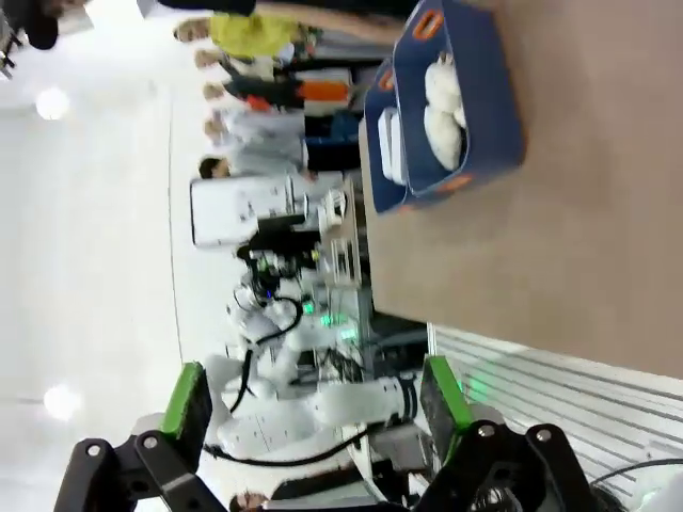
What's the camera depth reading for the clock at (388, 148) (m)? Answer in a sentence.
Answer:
I'd estimate 0.73 m.
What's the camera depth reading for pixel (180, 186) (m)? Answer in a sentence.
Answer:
I'd estimate 5.01 m.
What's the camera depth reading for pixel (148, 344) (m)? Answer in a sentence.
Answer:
I'd estimate 4.44 m.
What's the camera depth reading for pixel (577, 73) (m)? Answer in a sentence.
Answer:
I'd estimate 0.34 m.
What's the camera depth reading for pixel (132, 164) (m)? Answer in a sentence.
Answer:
I'd estimate 4.74 m.
